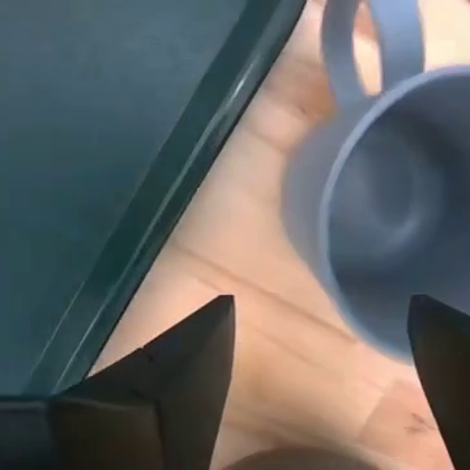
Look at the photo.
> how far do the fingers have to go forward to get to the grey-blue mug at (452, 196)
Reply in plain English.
Approx. 3.5 inches.
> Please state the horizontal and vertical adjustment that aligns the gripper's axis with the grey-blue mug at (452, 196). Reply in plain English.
Correction is 2.6 inches to the right and 0.2 inches up.
